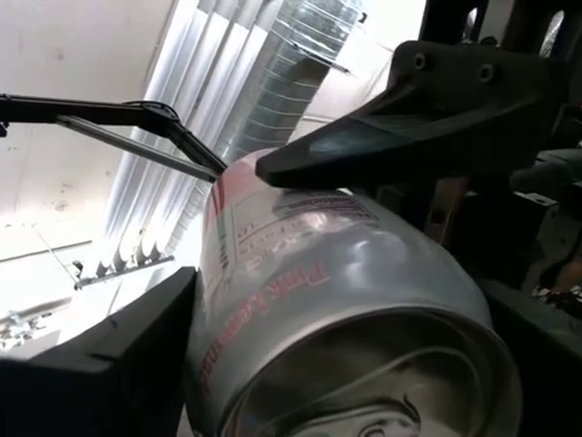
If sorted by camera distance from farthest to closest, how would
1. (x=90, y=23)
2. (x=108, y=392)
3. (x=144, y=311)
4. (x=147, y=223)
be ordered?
(x=147, y=223), (x=90, y=23), (x=144, y=311), (x=108, y=392)

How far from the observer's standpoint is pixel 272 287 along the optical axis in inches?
2.80

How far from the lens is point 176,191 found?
39.89 inches

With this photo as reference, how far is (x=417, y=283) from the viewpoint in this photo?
6.8 centimetres

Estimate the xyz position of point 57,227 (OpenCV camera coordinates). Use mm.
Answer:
(-616, 24, 1047)

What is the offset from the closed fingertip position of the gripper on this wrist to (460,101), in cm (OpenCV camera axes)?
(4.1, -5.6, 1.6)

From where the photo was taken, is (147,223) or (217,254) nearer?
(217,254)

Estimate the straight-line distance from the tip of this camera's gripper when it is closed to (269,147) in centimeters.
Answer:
98.1

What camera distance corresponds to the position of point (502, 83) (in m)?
0.115

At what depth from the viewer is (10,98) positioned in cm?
40.4

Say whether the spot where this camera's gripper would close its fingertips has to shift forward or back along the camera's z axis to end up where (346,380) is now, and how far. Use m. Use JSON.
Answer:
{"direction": "back", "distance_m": 0.036}

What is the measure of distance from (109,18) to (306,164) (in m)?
0.889

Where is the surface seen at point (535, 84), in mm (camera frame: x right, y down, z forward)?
(68, -37, 107)

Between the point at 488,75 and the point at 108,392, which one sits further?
the point at 488,75

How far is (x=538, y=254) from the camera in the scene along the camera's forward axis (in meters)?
0.148

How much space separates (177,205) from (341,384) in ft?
3.335

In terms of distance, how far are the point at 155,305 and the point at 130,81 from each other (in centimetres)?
97.1

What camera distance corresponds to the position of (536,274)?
0.497ft

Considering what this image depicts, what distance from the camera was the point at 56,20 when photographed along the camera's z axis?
0.746 metres

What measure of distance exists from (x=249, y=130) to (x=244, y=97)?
83 mm

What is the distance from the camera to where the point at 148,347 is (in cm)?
6.3

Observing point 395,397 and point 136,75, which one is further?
point 136,75

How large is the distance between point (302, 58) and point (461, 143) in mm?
937

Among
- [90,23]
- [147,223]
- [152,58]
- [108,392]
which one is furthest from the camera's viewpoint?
[147,223]

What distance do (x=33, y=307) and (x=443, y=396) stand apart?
1.248 meters

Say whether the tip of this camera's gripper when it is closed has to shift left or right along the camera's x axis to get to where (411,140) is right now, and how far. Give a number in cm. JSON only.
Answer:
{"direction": "right", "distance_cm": 1.9}

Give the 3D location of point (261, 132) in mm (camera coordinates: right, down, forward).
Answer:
(-77, -223, 1031)
